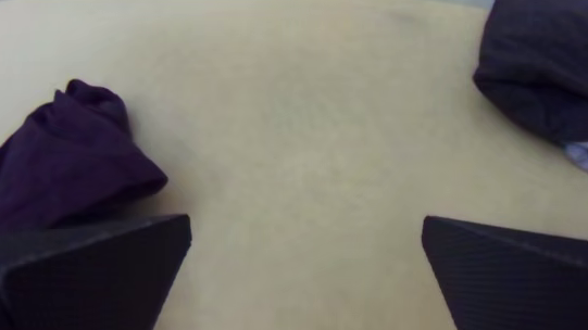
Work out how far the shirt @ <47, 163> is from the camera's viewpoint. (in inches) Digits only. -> 7.8
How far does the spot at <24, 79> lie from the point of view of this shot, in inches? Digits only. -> 11.9
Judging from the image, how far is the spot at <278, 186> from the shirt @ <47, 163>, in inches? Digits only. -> 5.9
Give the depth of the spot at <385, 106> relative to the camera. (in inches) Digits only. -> 9.9
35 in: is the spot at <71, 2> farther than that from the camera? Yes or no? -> no
